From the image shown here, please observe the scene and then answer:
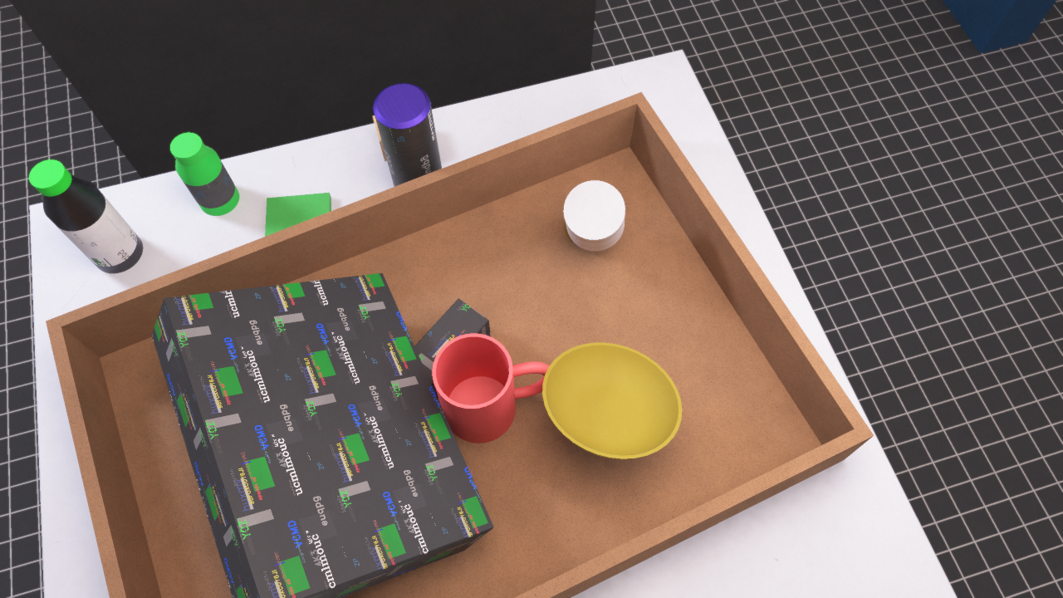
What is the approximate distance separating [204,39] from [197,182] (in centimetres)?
41.6

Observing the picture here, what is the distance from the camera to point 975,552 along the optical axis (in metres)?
1.317

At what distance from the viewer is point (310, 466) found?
62.7 centimetres

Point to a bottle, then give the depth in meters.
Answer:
[204, 174], 0.813 meters

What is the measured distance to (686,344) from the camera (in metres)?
0.800

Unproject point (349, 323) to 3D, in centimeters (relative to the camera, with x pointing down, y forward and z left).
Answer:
(2.1, 71.7, 15.7)

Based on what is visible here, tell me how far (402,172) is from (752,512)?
45.9 centimetres

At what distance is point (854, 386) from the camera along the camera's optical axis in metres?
1.442

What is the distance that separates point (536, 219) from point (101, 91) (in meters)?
0.706

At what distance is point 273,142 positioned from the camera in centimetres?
135.2

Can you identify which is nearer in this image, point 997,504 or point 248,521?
point 248,521

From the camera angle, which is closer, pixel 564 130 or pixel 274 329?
pixel 274 329

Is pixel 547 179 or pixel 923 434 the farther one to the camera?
pixel 923 434

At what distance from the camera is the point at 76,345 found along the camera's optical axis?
75.2 centimetres

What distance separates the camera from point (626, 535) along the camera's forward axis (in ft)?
2.364

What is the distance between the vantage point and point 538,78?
4.613ft

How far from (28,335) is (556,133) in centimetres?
117.0

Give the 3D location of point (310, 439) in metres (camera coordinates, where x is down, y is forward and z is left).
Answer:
(0.108, 0.639, 0.170)
